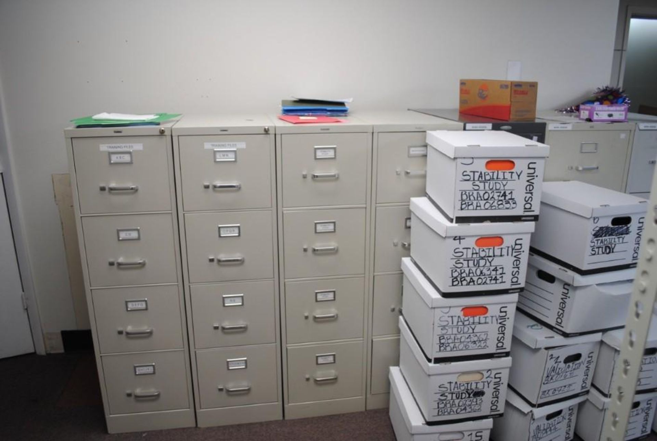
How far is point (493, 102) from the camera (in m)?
2.18
